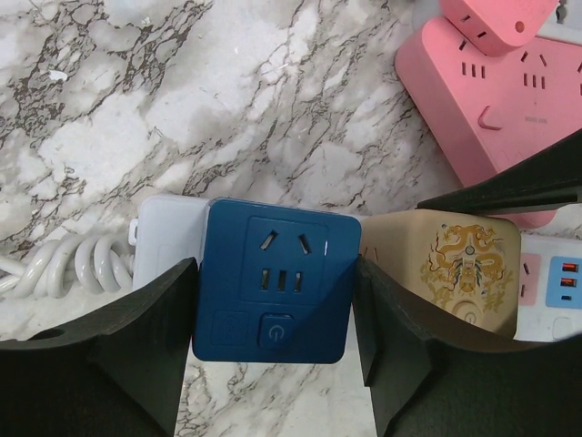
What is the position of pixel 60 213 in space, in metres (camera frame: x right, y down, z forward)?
(-0.130, -0.005, 0.196)

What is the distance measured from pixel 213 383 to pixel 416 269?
0.504ft

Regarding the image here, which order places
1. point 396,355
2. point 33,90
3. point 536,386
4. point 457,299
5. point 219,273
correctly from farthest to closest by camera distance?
point 33,90
point 457,299
point 219,273
point 396,355
point 536,386

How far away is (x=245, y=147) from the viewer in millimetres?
213

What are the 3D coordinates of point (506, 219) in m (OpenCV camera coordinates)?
(0.093, -0.001, 0.155)

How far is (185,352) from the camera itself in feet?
0.409

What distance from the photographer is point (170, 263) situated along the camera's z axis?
0.172 meters

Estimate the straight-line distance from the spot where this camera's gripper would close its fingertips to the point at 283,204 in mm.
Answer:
78

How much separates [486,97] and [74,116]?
0.231 meters

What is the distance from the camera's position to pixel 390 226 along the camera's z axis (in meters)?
0.159

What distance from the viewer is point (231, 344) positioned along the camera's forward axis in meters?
0.129

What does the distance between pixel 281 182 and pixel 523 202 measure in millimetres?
128

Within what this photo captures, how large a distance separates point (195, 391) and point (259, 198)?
128mm

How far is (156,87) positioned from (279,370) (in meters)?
0.188

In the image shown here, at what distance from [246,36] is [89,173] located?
0.389ft

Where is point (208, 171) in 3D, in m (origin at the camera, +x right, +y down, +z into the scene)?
(-0.050, -0.030, 0.210)

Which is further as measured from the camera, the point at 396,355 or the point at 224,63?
the point at 224,63

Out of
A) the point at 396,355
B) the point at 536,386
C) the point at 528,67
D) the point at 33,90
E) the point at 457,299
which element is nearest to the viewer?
the point at 536,386

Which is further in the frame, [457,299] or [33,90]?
[33,90]

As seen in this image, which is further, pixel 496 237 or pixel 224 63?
pixel 224 63

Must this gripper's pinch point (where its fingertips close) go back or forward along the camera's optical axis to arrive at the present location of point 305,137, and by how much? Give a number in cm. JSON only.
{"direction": "forward", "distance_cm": 7.1}

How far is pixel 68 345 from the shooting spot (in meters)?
0.062

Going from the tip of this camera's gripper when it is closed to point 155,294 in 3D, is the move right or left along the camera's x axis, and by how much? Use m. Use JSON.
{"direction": "left", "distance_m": 0.033}

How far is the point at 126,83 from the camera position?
0.196m

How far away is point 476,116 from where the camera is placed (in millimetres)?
202

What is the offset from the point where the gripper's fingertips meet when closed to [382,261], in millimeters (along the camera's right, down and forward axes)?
(47, -1, 12)

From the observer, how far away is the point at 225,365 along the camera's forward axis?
22.5cm
